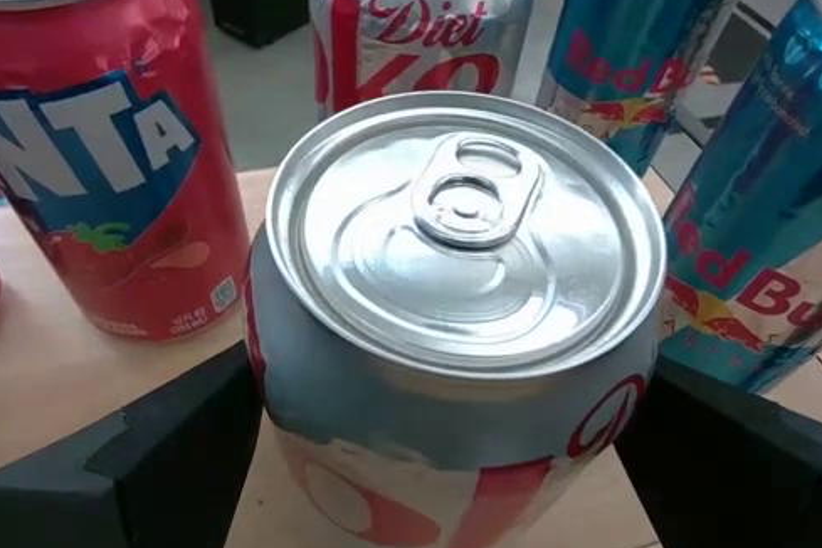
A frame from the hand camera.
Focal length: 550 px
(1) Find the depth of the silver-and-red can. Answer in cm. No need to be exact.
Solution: 7 cm.
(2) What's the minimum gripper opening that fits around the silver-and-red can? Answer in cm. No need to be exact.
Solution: 6 cm.
